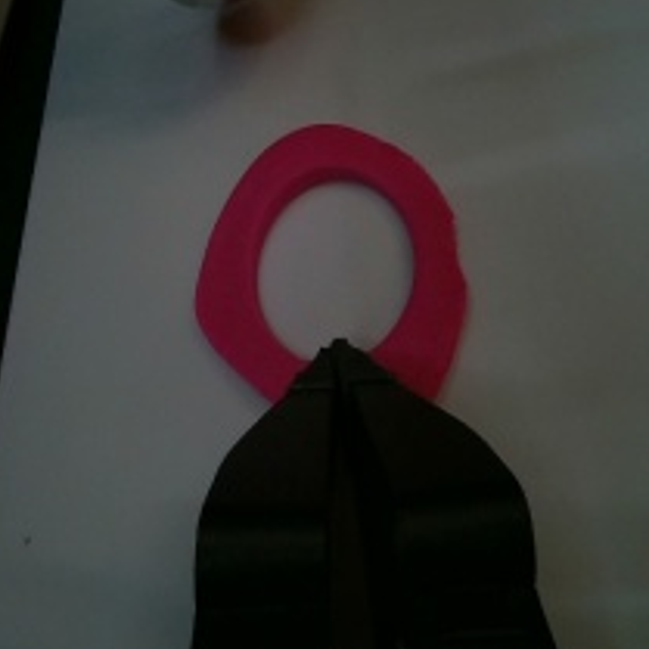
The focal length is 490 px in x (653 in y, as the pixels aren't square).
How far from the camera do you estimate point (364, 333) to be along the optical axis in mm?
152

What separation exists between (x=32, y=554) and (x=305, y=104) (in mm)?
147

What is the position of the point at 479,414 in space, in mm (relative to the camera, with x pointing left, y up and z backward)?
(-44, -19, -138)

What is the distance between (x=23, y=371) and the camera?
6.63 inches

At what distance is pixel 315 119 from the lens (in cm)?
18.0

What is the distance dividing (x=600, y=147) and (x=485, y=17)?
58 mm

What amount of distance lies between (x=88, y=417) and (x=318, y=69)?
127 millimetres

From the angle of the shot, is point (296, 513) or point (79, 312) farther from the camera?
point (79, 312)

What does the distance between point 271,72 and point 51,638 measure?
163mm

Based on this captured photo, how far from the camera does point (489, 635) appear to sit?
6.8 centimetres

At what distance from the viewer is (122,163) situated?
0.190 metres

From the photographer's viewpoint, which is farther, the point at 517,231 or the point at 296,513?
the point at 517,231

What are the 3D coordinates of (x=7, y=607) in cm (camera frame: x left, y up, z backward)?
(9.5, -6.3, -14.4)

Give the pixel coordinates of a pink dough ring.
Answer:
(336, 249)

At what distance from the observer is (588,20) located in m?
0.173

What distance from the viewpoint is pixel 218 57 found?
19.8 centimetres

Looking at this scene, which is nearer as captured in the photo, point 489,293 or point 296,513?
point 296,513

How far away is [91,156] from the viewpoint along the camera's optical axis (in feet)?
0.635
